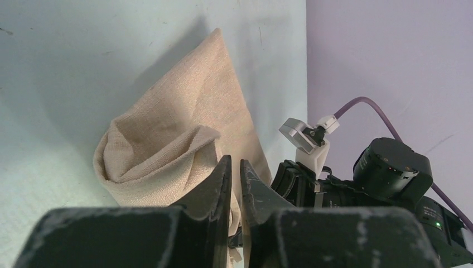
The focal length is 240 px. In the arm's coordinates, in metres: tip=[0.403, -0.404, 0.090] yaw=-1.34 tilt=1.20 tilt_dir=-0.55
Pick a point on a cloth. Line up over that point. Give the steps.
Cloth: at (178, 107)
Going straight down, the gripper lands at: (158, 152)
Gap right in the picture ≈ 0.020 m
Gap up in the picture ≈ 0.033 m
Picture right, in the arm's axes = (cos(yaw), sin(yaw)) = (cos(-1.34), sin(-1.34)) = (0.229, -0.973)
Picture up, in the arm's axes = (-sin(yaw), cos(yaw)) = (0.973, 0.229)
Move = gap right × picture right + gap up × picture up = 0.020 × (0.229, -0.973) + 0.033 × (0.973, 0.229) = (0.037, -0.012) m
New position = tip + move = (0.403, -0.404) + (0.037, -0.012) = (0.440, -0.416) m
Length of the move = √(0.037² + (-0.012)²) = 0.039 m
Already lined up (within 0.02 m)? 0.039 ≥ 0.02, so no
